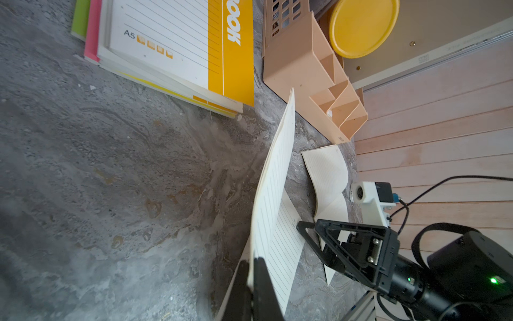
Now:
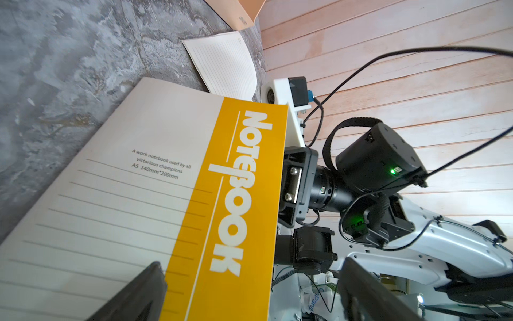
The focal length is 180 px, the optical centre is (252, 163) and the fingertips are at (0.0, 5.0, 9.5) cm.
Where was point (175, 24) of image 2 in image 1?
[299, 143]
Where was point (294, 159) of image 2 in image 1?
[376, 233]
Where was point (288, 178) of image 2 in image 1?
[371, 246]
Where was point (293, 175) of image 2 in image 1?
[375, 244]
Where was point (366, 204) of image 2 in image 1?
[473, 319]
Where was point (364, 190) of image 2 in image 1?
[464, 297]
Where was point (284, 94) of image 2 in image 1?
[371, 192]
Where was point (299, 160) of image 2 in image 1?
[380, 234]
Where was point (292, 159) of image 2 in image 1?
[374, 232]
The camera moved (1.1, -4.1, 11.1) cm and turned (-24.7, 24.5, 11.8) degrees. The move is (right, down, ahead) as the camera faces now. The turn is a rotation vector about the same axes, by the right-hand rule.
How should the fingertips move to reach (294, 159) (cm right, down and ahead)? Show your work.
In image 1: (376, 233)
Lens distortion: small, but non-square pixels can throw off triangulation
Depth ≈ 15.6 cm
Right of the camera = (x - centre x) · depth / focal length = (294 - 252) · 15.6 / 180 = 3.6 cm
Down from the camera = (y - centre y) · depth / focal length = (159 - 163) · 15.6 / 180 = -0.3 cm
From the fingertips = (right, down, depth) - fingertips = (3.6, -0.3, 15.6) - (0.0, 5.0, 9.5) = (3.6, -5.3, 6.1) cm
If I closed now, would that point be between the fingertips? no
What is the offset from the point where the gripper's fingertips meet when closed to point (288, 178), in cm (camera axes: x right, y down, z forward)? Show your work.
In image 1: (371, 246)
Lens distortion: small, but non-square pixels can throw off triangulation
Depth ≈ 15.8 cm
Right of the camera = (x - centre x) · depth / focal length = (288 - 252) · 15.8 / 180 = 3.2 cm
Down from the camera = (y - centre y) · depth / focal length = (178 - 163) · 15.8 / 180 = 1.3 cm
From the fingertips = (right, down, depth) - fingertips = (3.2, 1.3, 15.8) - (0.0, 5.0, 9.5) = (3.2, -3.7, 6.3) cm
If I closed now, would that point be between the fingertips? no
